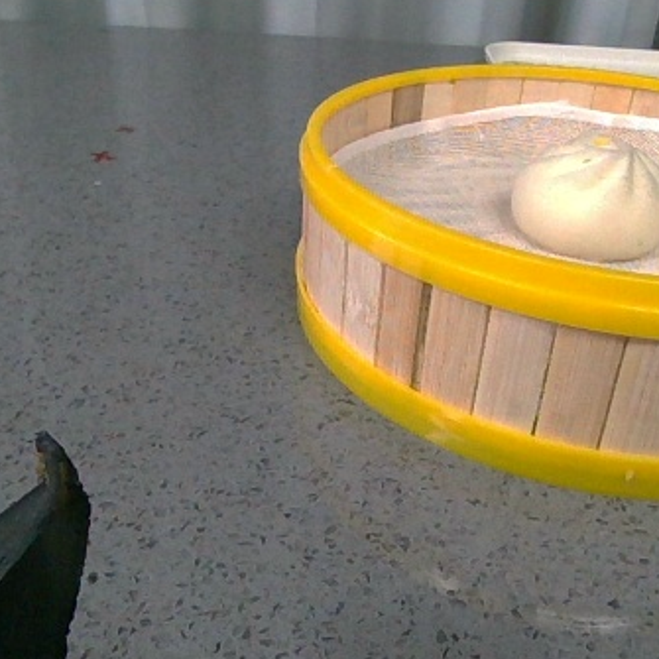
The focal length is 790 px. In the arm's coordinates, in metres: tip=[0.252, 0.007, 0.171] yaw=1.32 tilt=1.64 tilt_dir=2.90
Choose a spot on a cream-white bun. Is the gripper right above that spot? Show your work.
Cream-white bun: pixel (593, 201)
Where the gripper would land: below the picture
Gap right in the picture: about 0.079 m
Gap up in the picture: about 0.179 m
Picture right, in the arm's axes = (cos(yaw), sin(yaw)) = (cos(1.32), sin(1.32)) = (0.248, 0.969)
Picture up, in the arm's axes = (-sin(yaw), cos(yaw)) = (-0.969, 0.248)
Move = gap right * picture right + gap up * picture up = 0.079 * (0.248, 0.969) + 0.179 * (-0.969, 0.248) = (-0.154, 0.121) m
New position = tip + move = (0.252, 0.007) + (-0.154, 0.121) = (0.098, 0.128) m
Length of the move = sqrt((-0.154)^2 + 0.121^2) = 0.196 m
Lined up (within 0.02 m)? 0.196 >= 0.02, so no
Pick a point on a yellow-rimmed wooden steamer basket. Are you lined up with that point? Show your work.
Yellow-rimmed wooden steamer basket: pixel (575, 382)
Where the gripper would land: below the picture
Gap right in the picture: about 0.053 m
Gap up in the picture: about 0.094 m
Picture right, in the arm's axes = (cos(yaw), sin(yaw)) = (cos(1.32), sin(1.32)) = (0.248, 0.969)
Picture up, in the arm's axes = (-sin(yaw), cos(yaw)) = (-0.969, 0.248)
Move = gap right * picture right + gap up * picture up = 0.053 * (0.248, 0.969) + 0.094 * (-0.969, 0.248) = (-0.078, 0.075) m
New position = tip + move = (0.252, 0.007) + (-0.078, 0.075) = (0.174, 0.082) m
Length of the move = sqrt((-0.078)^2 + 0.075^2) = 0.108 m
Lined up (within 0.02 m)? 0.108 >= 0.02, so no
